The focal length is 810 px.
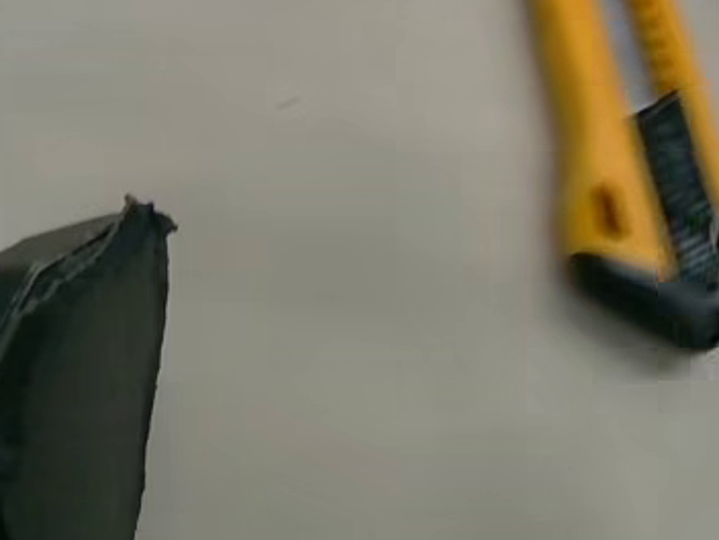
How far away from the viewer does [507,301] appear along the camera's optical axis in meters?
0.132

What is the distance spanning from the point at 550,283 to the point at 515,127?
0.105 feet

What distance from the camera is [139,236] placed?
89mm

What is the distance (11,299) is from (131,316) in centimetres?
2.0

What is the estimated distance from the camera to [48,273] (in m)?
0.070

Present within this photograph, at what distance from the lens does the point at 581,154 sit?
5.63 inches

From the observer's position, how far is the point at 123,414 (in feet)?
0.271

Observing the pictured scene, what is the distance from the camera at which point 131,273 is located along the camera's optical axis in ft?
0.283

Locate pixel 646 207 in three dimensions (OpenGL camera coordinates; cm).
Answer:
(5.0, 1.1, -13.8)

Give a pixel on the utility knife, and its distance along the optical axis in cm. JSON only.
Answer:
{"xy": [611, 66], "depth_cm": 15.5}

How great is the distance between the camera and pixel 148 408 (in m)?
0.092

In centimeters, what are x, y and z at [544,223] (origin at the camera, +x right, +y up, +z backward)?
(3.2, 0.8, -14.0)

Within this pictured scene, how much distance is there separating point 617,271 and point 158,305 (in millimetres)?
75

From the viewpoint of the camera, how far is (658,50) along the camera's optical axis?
0.525 ft
